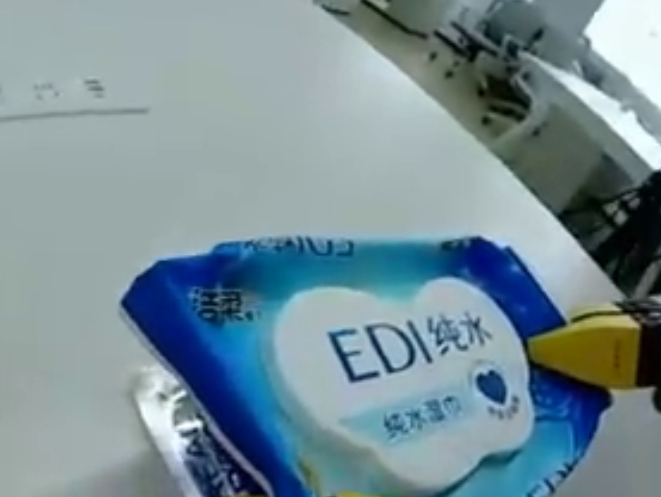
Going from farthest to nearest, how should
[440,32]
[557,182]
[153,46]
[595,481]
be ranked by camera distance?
1. [440,32]
2. [557,182]
3. [153,46]
4. [595,481]

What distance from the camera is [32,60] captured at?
1.108 feet

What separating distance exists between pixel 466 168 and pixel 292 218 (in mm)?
287

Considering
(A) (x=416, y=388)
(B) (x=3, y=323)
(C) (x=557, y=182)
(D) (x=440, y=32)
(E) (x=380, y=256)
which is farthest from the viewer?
(D) (x=440, y=32)

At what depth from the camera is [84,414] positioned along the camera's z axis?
183 mm

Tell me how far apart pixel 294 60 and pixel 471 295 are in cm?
44.3

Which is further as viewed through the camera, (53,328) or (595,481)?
(595,481)

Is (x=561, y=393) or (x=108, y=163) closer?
(x=561, y=393)

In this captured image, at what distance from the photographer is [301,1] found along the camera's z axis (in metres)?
0.781

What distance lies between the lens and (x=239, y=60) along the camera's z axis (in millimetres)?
491

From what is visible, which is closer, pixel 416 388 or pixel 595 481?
pixel 416 388

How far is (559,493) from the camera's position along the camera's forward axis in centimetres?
26.9

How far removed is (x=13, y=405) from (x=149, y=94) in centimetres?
27.7

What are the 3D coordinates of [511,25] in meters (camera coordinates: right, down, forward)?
(1.563, -1.921, 3.825)

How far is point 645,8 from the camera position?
136.82 inches

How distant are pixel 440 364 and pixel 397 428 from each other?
32 mm

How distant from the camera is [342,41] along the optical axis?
69.4cm

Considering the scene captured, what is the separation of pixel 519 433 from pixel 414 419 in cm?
5.0

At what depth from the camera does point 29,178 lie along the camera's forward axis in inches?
10.11

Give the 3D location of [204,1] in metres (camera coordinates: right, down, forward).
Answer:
(-0.161, -0.326, 0.589)

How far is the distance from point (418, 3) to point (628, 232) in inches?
157.50

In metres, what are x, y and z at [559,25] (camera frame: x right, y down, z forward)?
(2.062, -2.014, 3.869)

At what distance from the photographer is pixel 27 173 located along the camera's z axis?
25.9cm
